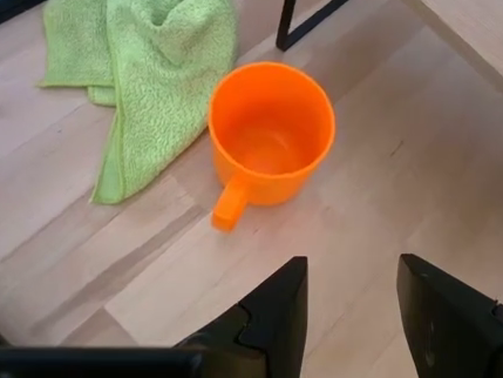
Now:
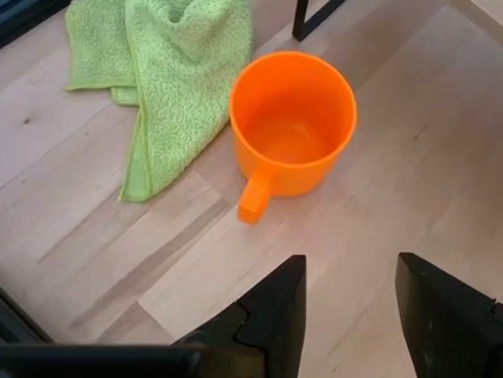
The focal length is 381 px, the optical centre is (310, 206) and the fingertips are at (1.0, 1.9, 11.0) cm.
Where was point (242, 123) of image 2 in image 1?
[220, 131]
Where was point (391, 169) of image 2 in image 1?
[367, 182]
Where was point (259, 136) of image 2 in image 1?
[237, 145]
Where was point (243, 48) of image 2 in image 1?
[225, 55]
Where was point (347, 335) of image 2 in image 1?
[320, 344]
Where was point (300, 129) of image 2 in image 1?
[279, 140]
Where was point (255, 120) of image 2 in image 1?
[233, 128]
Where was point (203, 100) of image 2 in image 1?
[182, 104]
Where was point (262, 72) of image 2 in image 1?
[242, 81]
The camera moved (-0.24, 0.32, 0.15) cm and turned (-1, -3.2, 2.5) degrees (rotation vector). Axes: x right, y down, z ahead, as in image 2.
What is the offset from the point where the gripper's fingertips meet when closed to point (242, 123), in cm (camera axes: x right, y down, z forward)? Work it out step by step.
Match in image 1: (220, 131)
Lens distortion: small
With the camera's turn undone = (220, 131) rotated by (1, 3.2, -2.5) degrees = (239, 129)
Shift in y = 129 - 123 = 6 px, too small to triangulate
Estimated depth ~ 28.1 cm
Right of the camera = (x - centre x) * depth / focal length = (242 - 310) * 28.1 / 381 = -5.0 cm
Down from the camera = (y - centre y) * depth / focal length = (123 - 206) * 28.1 / 381 = -6.1 cm
Offset = (right, down, depth) - fingertips = (-5.0, -6.1, 28.1) - (1.0, 1.9, 11.0) = (-6.0, -8.0, 17.1) cm
Is that point where the fingertips would close? no
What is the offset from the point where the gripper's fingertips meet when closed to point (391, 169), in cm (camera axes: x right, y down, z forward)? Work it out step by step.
Match in image 1: (367, 182)
Lens distortion: small
With the camera's turn undone = (367, 182) rotated by (1, 3.2, -2.5) degrees = (388, 172)
Shift in x = 388 - 391 = -3 px, too small to triangulate
Estimated depth ~ 35.4 cm
Right of the camera = (x - centre x) * depth / focal length = (391 - 310) * 35.4 / 381 = 7.5 cm
Down from the camera = (y - centre y) * depth / focal length = (169 - 206) * 35.4 / 381 = -3.4 cm
Offset = (right, down, depth) - fingertips = (7.5, -3.4, 35.4) - (1.0, 1.9, 11.0) = (6.5, -5.3, 24.4) cm
Is that point where the fingertips would close? no
